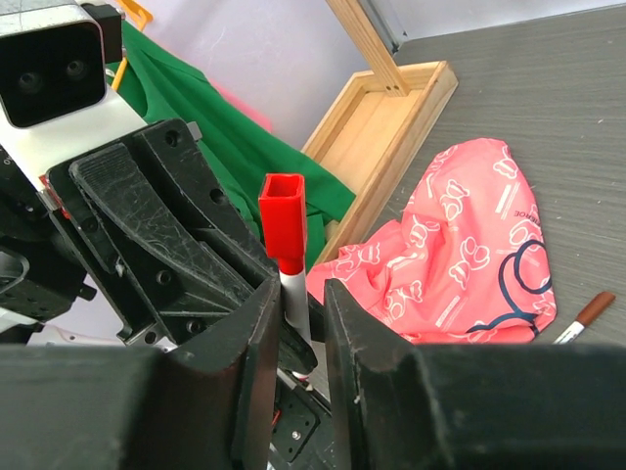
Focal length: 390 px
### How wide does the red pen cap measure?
1.3 centimeters

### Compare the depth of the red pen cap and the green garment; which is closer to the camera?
the red pen cap

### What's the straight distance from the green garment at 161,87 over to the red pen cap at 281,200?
48.0 centimeters

